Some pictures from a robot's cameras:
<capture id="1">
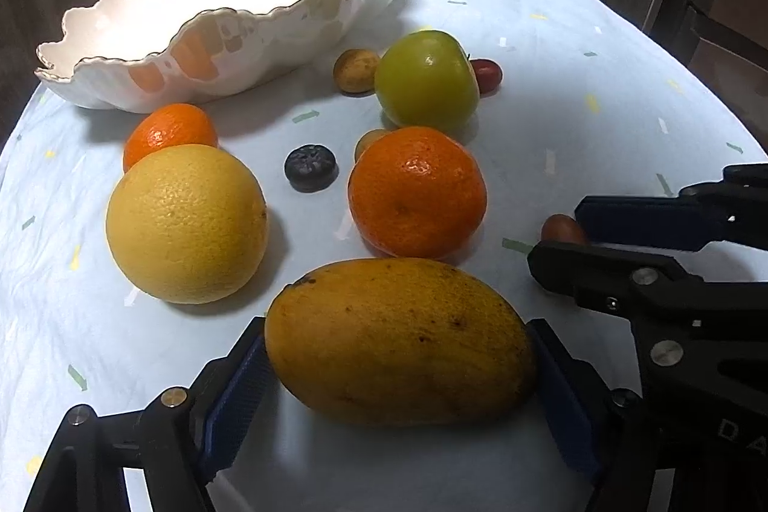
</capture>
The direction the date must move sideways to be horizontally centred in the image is left.
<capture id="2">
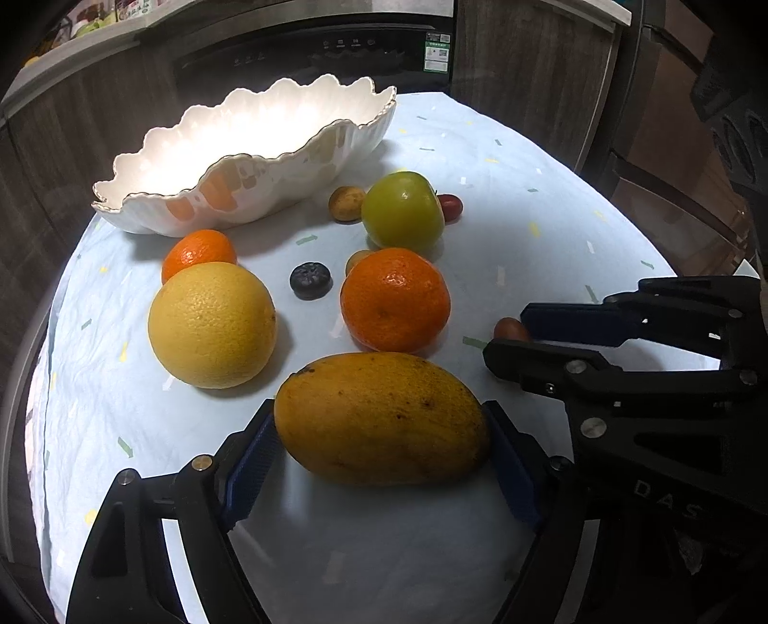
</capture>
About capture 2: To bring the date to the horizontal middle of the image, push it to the left.
